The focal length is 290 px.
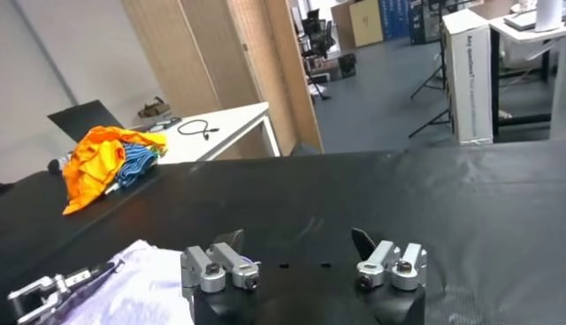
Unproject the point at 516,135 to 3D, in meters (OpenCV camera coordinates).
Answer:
(1.562, -0.215, 1.944)

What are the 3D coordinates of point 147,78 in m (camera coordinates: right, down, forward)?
(-1.940, -1.261, 4.084)

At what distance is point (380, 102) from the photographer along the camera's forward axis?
11.177 ft

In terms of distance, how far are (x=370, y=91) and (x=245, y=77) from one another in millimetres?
2305

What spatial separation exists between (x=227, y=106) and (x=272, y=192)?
2.013 metres

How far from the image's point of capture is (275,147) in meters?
1.467

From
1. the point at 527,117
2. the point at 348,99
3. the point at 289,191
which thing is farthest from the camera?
the point at 348,99

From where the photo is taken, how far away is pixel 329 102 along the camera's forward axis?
4065 mm

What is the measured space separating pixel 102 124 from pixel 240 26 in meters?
1.113

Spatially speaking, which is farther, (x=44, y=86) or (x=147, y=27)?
(x=44, y=86)

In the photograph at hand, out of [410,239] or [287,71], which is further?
[287,71]

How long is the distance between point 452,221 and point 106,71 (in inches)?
166.48

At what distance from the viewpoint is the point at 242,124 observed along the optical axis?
1.228 meters

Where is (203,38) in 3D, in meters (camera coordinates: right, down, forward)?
(-0.624, -0.997, 2.236)

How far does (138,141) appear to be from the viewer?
100.1 cm

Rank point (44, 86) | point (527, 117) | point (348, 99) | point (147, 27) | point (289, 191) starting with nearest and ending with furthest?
point (289, 191) → point (527, 117) → point (147, 27) → point (44, 86) → point (348, 99)

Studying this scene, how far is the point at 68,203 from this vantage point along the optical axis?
36.46 inches

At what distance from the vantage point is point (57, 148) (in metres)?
3.083

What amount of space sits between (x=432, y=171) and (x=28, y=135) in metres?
3.705

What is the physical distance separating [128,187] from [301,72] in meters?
1.672

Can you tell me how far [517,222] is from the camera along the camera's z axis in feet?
1.136

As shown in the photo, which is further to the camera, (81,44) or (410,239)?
(81,44)

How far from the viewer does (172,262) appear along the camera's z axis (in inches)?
17.24
